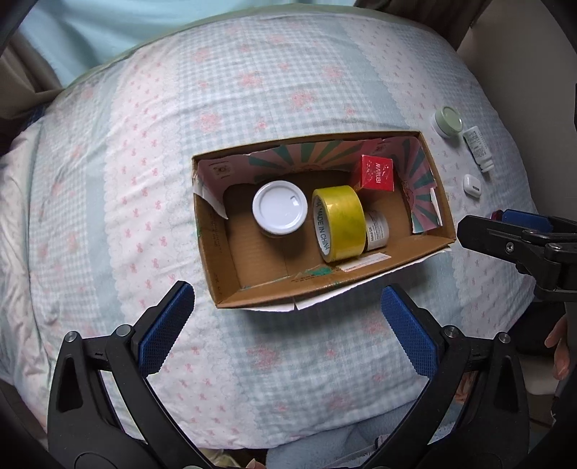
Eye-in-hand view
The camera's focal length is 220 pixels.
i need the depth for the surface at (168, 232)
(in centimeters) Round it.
31
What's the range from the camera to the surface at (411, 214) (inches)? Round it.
13
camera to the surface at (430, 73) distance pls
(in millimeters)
407
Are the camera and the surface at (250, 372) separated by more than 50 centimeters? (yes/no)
No.
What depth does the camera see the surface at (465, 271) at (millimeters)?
330
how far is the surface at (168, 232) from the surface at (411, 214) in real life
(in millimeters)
389
